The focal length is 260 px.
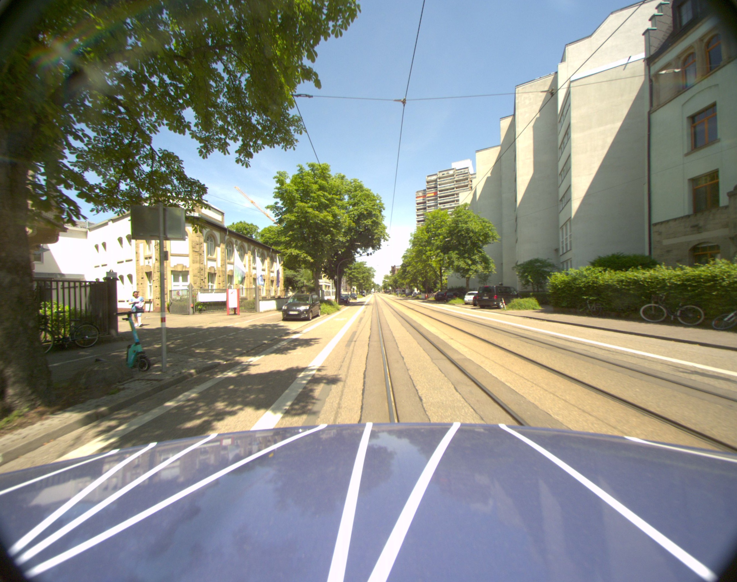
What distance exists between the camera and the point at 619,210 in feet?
69.7

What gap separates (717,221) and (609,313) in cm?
749

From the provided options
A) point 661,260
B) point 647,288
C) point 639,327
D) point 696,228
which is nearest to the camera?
point 639,327

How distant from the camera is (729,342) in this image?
7023 mm

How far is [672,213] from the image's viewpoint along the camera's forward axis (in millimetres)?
14979

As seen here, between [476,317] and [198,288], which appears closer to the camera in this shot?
[476,317]

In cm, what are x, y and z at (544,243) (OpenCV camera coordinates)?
(2003, -569, 2962)

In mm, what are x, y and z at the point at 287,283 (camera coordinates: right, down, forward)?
(-14848, -1887, 46820)

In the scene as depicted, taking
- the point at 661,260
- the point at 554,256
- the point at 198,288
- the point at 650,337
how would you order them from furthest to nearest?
the point at 554,256 → the point at 198,288 → the point at 661,260 → the point at 650,337

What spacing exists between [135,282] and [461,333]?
89.1 ft

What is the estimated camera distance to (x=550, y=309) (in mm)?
19027

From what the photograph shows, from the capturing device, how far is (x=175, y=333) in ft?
36.0

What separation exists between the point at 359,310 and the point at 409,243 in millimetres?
26052

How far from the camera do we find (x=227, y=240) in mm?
26059

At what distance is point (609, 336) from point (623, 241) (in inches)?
729

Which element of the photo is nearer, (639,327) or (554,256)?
(639,327)

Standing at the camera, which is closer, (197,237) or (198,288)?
(197,237)

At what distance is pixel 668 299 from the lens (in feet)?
33.1

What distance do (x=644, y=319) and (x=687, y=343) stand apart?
13.8 feet

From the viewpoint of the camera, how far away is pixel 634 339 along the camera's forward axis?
326 inches

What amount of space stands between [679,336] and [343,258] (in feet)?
93.7

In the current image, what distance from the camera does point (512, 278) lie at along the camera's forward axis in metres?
36.0

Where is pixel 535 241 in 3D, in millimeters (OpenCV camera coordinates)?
(19233, -6097, 30017)
